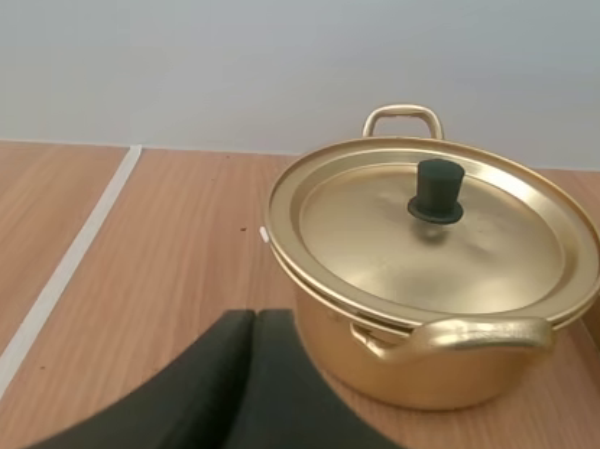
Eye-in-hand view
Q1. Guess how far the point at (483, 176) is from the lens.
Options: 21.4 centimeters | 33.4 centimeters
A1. 33.4 centimeters

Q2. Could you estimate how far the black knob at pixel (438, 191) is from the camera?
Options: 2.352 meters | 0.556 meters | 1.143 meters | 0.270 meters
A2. 0.270 meters

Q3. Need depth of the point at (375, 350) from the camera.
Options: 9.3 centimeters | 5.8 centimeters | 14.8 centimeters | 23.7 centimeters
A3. 23.7 centimeters

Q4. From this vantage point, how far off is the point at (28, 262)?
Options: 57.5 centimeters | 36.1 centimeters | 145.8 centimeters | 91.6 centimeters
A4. 36.1 centimeters

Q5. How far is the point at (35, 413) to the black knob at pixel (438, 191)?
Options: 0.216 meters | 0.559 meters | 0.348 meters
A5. 0.216 meters

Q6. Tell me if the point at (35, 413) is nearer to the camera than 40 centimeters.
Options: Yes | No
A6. Yes

